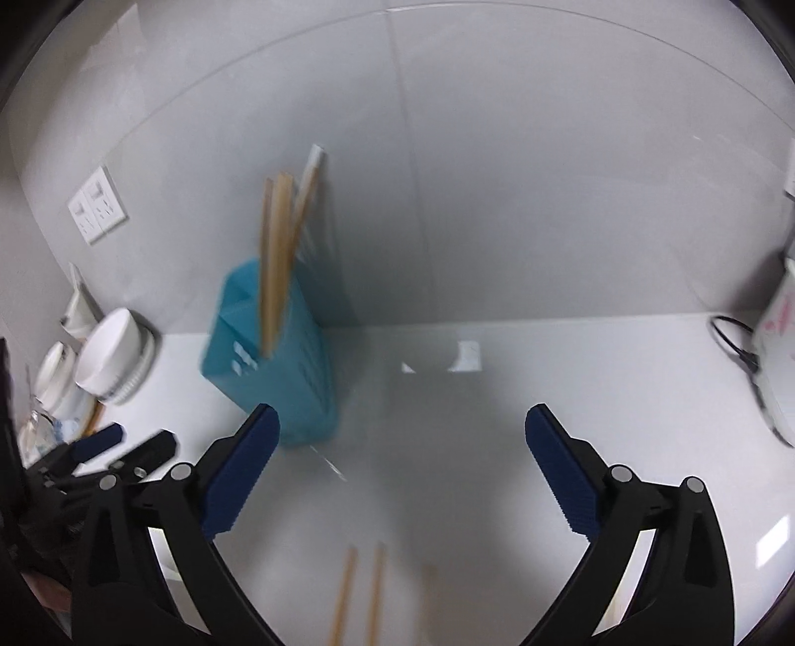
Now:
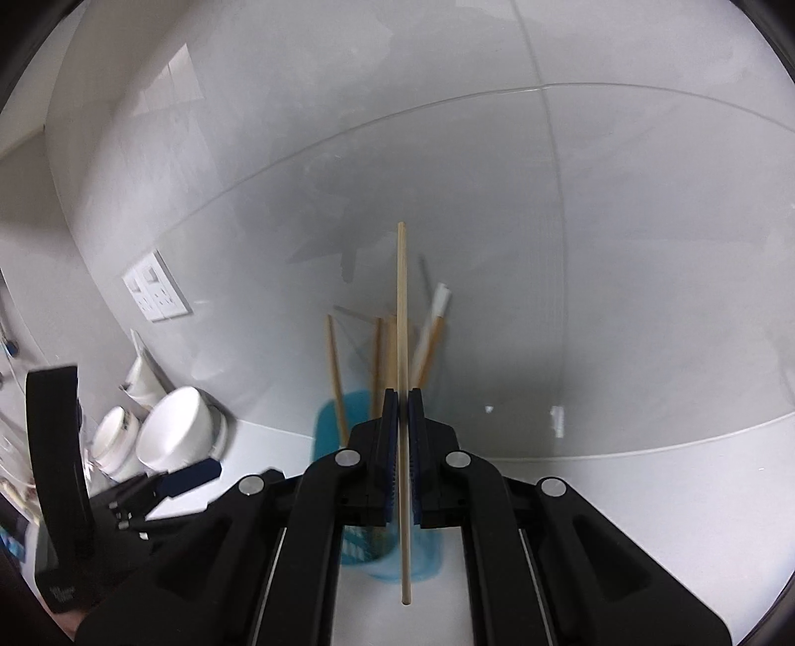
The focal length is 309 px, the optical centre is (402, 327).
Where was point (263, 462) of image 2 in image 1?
[184, 365]
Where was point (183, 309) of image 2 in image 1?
[121, 215]
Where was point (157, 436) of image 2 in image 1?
[92, 366]
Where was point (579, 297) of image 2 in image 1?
[426, 150]
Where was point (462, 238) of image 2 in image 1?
[332, 111]
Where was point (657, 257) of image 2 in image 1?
[491, 117]
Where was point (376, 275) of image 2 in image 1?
[273, 146]
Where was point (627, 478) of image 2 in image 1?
[517, 347]
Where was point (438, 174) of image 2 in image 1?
[317, 70]
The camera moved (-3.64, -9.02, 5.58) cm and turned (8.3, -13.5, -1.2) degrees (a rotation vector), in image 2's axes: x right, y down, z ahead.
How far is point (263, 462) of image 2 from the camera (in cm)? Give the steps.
In image 1: (184, 365)
Lens distortion: too large to triangulate
Depth by eye ≈ 41.4 cm
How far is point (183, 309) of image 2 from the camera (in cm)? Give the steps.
In image 1: (121, 215)
Lens distortion: too large to triangulate
Depth by eye ≈ 31.7 cm
